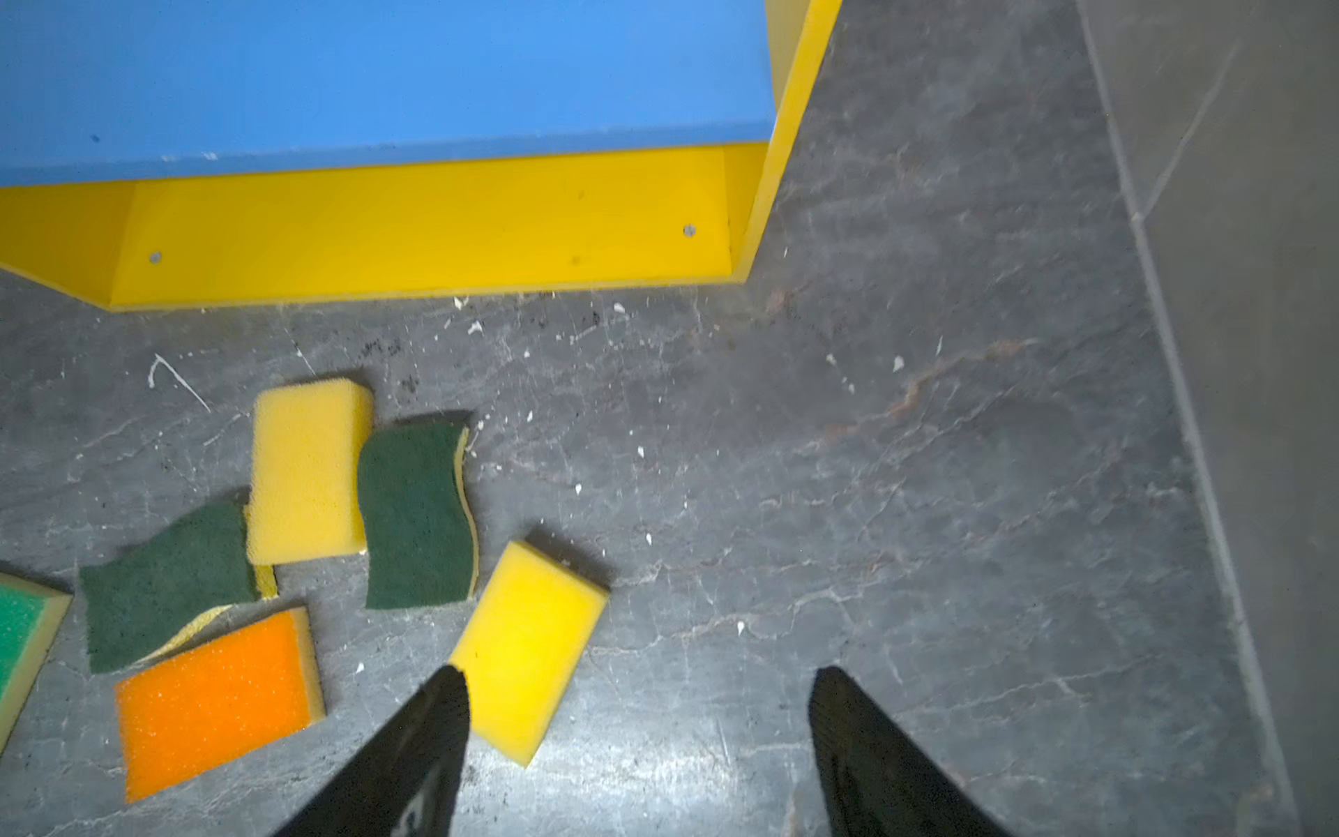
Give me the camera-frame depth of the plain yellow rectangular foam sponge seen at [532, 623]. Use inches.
11.3 in.
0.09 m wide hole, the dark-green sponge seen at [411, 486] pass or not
Yes.
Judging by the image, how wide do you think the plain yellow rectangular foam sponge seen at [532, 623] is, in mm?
70 mm.
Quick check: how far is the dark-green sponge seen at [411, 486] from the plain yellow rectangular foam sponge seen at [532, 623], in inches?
4.6 in.
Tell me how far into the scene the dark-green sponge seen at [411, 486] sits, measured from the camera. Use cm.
31.2 cm.
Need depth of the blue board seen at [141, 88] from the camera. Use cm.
24.2 cm.
